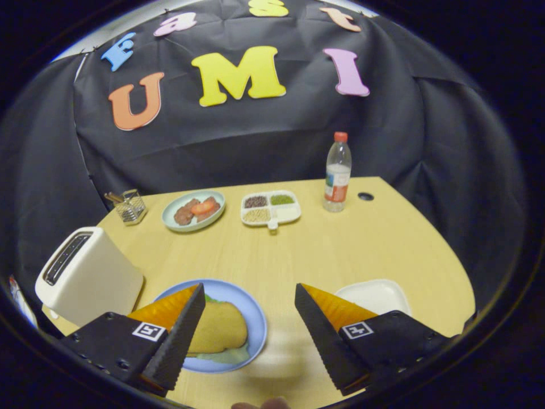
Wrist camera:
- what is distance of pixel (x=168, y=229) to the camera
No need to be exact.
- Its depth is about 44 centimetres.
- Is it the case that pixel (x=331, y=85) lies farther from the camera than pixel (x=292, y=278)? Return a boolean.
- true
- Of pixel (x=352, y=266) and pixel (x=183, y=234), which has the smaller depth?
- Pixel (x=352, y=266), by the look of it.
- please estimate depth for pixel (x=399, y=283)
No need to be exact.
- Somewhere near 24 centimetres.
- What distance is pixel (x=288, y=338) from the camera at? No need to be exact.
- Close to 19 centimetres.
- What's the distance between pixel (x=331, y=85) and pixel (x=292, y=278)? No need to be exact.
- It's about 76 centimetres.
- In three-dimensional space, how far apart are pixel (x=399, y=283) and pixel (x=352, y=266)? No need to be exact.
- ~11 centimetres
